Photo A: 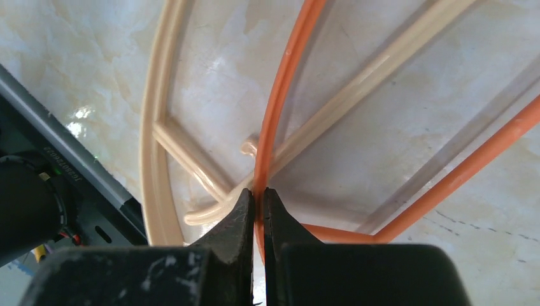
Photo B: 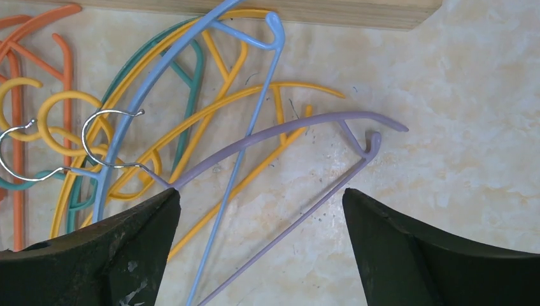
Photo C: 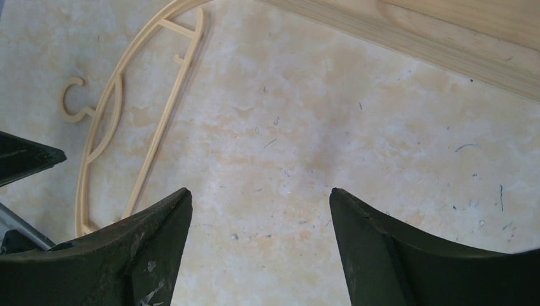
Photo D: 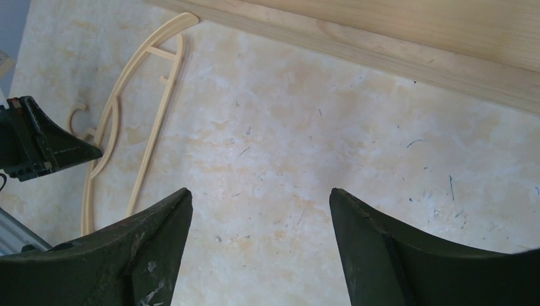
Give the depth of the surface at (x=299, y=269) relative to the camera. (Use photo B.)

~11.8in

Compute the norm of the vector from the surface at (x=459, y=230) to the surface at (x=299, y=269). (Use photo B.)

~7.0in

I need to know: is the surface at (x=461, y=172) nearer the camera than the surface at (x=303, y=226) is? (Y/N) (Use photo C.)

Y

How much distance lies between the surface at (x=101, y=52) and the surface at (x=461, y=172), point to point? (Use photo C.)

~18.4in

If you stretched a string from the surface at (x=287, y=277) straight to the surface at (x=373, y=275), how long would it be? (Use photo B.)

~8.4in

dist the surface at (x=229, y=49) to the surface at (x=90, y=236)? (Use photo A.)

~6.6in

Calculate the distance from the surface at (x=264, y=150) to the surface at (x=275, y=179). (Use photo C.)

~1.4in

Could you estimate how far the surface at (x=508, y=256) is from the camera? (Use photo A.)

~5.1in

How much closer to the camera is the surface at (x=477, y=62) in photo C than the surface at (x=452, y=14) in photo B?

2.2in

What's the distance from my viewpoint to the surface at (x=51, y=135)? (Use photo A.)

~7.5in

